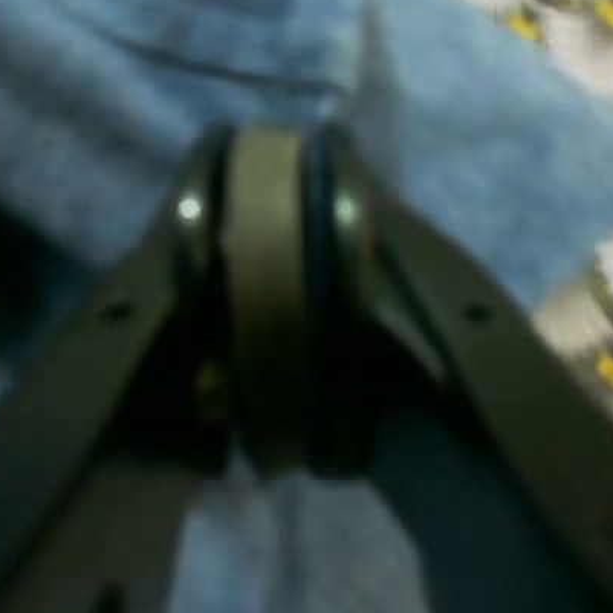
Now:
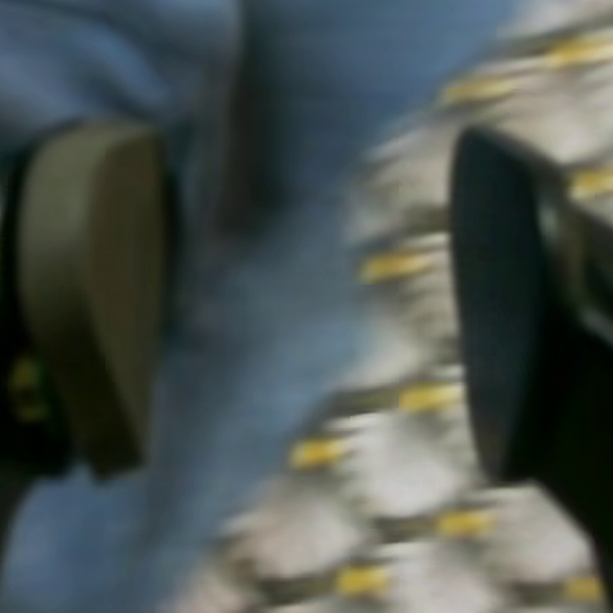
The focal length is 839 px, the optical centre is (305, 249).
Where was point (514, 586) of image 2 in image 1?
out of view
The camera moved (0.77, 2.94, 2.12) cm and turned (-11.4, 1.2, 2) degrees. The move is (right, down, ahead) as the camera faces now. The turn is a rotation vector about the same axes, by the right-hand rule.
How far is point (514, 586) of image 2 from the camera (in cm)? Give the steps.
Same point in image 1: out of view, so can't triangulate
Depth by eye ≈ 18.3 cm
